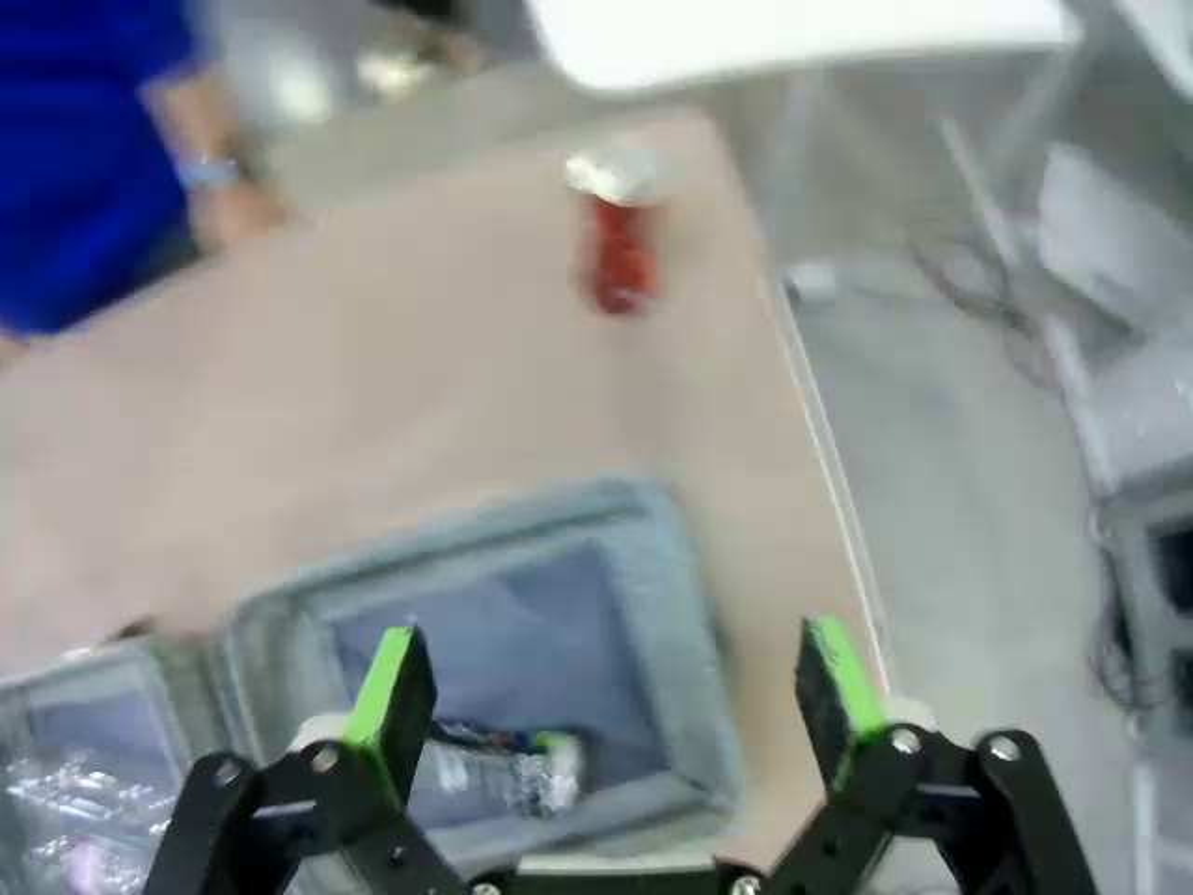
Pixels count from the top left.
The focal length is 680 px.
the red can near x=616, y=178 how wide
roughly 44 mm

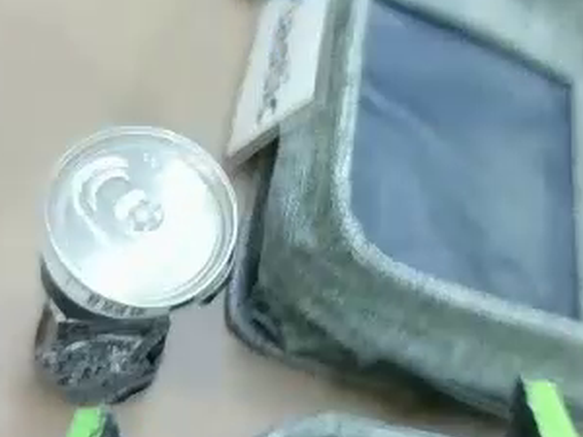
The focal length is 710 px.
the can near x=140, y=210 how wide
roughly 50 mm

